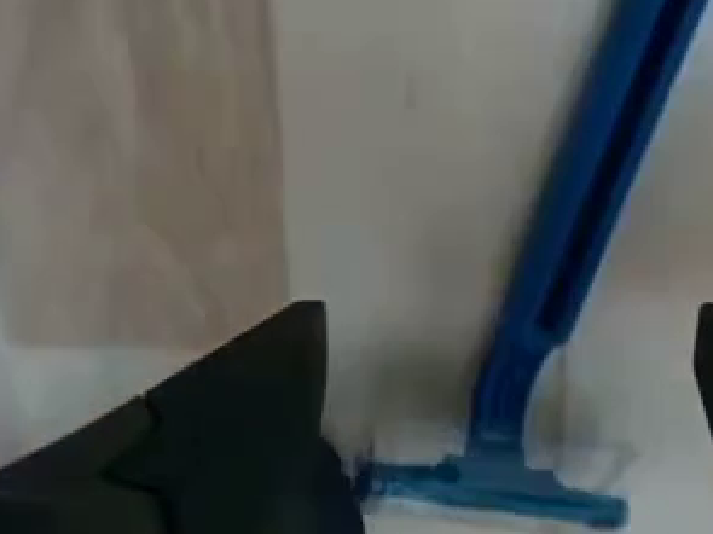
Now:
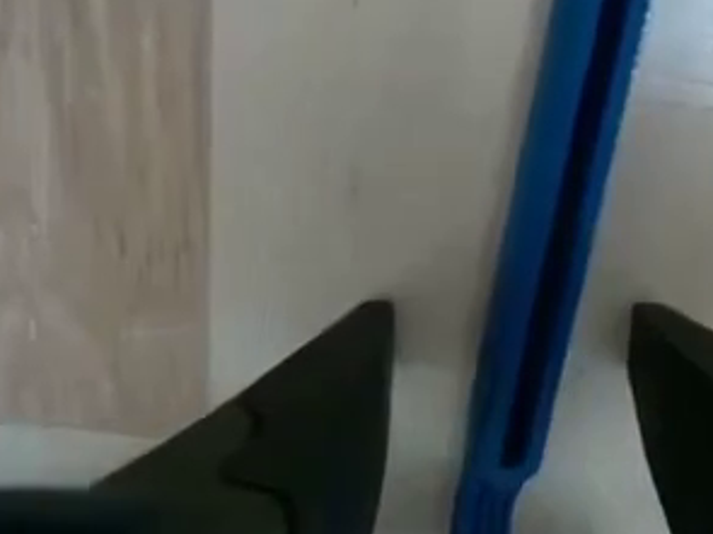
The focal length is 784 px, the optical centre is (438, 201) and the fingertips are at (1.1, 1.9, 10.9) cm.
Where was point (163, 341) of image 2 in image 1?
[242, 261]
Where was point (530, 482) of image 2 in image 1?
[559, 349]
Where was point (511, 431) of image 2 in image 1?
[550, 295]
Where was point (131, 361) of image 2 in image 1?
[216, 281]
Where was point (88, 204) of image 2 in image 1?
[167, 139]
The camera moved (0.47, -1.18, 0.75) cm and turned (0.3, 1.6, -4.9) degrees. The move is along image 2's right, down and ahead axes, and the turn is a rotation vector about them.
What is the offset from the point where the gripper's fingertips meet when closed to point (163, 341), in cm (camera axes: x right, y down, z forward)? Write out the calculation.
In image 1: (242, 261)
Lens distortion: small
Without the rotation = (242, 261) rotated by (-0.3, -1.6, 4.9) degrees = (214, 248)
Shift in y = 248 − 341 = -93 px
Pixels from centre = 248 − 201 = 47 px
Depth = (focal length × move down − pixels from centre × move ahead) / shift = (784 × (-1.18) − 47 × 0.75) / (-93) = (-925.12 − 35.25) / (-93) = -960.37 / (-93) = 10.3 cm
Right of the camera = (x − centre x) × depth / focal length = (163 − 438) × 10.3 / 784 = -3.6 cm
Down from the camera = (y − centre y) × depth / focal length = (341 − 201) × 10.3 / 784 = 1.8 cm
From the fingertips = (right, down, depth) − fingertips = (-3.6, 1.8, 10.3) − (1.1, 1.9, 10.9) = (-4.7, -0.1, -0.6) cm
Is that point where the fingertips would close? maybe
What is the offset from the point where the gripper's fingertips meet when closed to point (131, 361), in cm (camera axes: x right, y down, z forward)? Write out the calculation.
In image 1: (216, 281)
Lens distortion: small
Without the rotation = (216, 281) rotated by (-0.3, -1.6, 4.9) degrees = (186, 265)
Shift in y = 265 − 361 = -96 px
Pixels from centre = 265 − 201 = 64 px
Depth = (focal length × move down − pixels from centre × move ahead) / shift = (784 × (-1.18) − 64 × 0.75) / (-96) = (-925.12 − 48) / (-96) = -973.12 / (-96) = 10.1 cm
Right of the camera = (x − centre x) × depth / focal length = (131 − 438) × 10.1 / 784 = -4.0 cm
Down from the camera = (y − centre y) × depth / focal length = (361 − 201) × 10.1 / 784 = 2.1 cm
From the fingertips = (right, down, depth) − fingertips = (-4.0, 2.1, 10.1) − (1.1, 1.9, 10.9) = (-5.1, 0.2, -0.8) cm
Is that point where the fingertips would close? no
